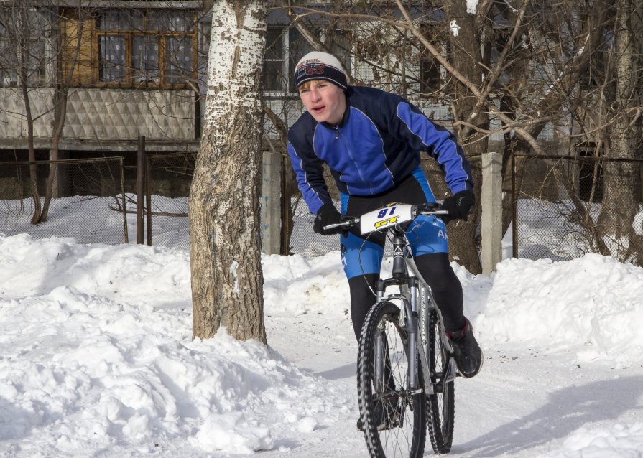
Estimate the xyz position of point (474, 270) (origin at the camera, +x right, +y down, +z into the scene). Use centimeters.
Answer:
(191, 52, 2128)

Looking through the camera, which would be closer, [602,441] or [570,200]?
[602,441]

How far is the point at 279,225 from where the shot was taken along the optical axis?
22.0 meters

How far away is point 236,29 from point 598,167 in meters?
14.2

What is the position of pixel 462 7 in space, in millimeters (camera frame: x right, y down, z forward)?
(1742, -2742, 21047)

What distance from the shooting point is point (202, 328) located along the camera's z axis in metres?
12.5

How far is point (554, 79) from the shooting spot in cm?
2206

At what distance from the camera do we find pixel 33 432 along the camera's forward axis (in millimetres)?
8445

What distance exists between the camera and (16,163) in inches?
998

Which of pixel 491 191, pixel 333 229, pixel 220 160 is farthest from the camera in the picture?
pixel 491 191

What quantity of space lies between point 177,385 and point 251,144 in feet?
10.3

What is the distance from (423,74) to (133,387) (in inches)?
829

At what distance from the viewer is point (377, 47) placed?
2431 centimetres

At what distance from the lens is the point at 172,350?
412 inches

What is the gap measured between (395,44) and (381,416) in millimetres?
17097

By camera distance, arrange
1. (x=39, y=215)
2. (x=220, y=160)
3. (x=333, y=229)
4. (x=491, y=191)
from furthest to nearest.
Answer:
(x=39, y=215)
(x=491, y=191)
(x=220, y=160)
(x=333, y=229)

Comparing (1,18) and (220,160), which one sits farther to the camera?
(1,18)

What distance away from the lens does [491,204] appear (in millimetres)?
19891

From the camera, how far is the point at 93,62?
37.0 metres

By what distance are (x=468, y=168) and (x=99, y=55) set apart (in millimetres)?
33667

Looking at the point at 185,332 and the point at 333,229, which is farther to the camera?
the point at 185,332

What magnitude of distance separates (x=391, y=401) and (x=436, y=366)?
916mm

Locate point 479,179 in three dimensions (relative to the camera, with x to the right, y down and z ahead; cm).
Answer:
(193, -60, 2075)
